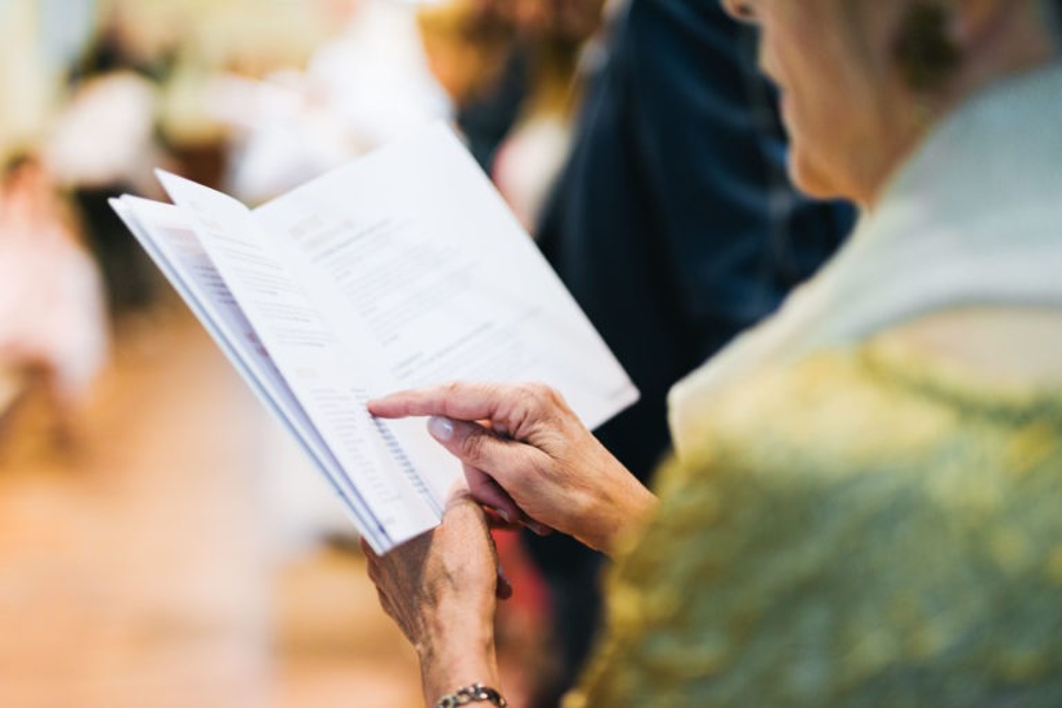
depth of the open booklet (centimeters) = 75.8
pixel x=473, y=335 z distance from camera (centimeters) = 77.3
pixel x=1030, y=490 camera distance (centimeters) = 53.3
measured distance pixel x=506, y=329 to the open booklet @ x=378, y=311 (centimeters) = 6.4
